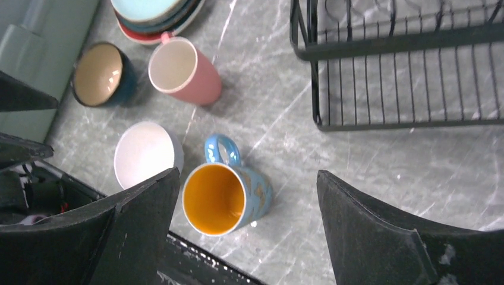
So is the rack at 398,77 closer to the fingertips, or the blue mug at 223,196?
=> the blue mug
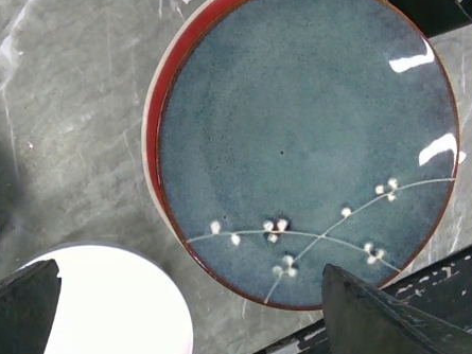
So is the dark teal blossom plate at 304,133 closer to the fingertips, or the white bowl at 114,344?
=> the white bowl
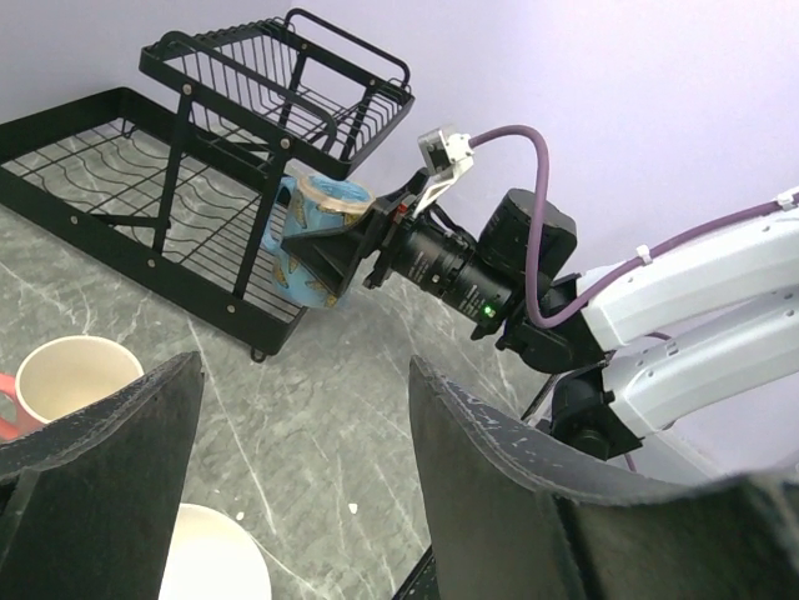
So is the rack at 171,163 closer to the fingertips, or the pink mug at 66,380?
=> the pink mug
